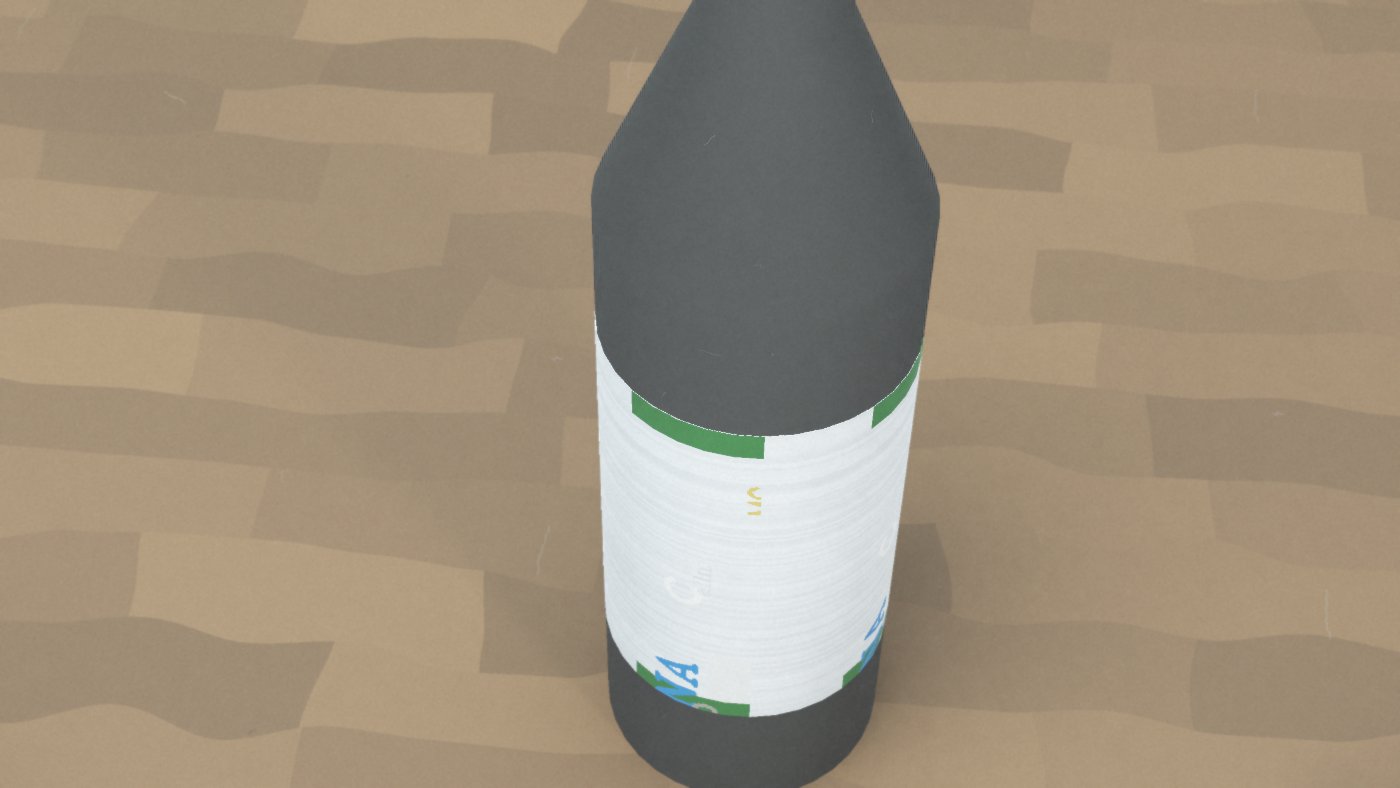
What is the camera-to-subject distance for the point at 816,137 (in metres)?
0.404

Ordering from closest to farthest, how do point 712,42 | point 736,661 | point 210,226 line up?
point 712,42, point 736,661, point 210,226

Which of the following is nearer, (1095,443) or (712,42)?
(712,42)

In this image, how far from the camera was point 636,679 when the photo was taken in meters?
0.539

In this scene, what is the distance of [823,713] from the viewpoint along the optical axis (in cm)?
53.7

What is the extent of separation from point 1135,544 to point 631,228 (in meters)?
0.254

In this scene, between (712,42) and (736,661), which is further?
(736,661)

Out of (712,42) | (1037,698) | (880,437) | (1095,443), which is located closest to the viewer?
(712,42)

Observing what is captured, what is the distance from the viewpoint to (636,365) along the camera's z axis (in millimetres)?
447

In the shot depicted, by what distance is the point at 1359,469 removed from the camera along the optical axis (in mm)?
639

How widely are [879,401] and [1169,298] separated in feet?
0.872

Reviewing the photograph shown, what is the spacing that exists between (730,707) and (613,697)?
54mm

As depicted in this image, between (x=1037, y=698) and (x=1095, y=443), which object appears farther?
(x=1095, y=443)

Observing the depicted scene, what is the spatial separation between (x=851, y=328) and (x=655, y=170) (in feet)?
0.173

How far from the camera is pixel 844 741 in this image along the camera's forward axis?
55.8 cm

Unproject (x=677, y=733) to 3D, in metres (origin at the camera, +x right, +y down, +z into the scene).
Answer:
(-0.006, 0.090, 0.542)

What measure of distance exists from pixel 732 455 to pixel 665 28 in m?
0.367

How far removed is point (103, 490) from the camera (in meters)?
0.627

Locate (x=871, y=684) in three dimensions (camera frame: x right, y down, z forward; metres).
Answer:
(0.047, 0.079, 0.556)

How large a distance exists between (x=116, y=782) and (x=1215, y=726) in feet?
1.000

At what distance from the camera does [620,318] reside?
0.442m

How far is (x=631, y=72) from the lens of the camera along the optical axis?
76.5 cm

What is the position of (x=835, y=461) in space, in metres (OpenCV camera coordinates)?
(0.030, 0.015, 0.458)
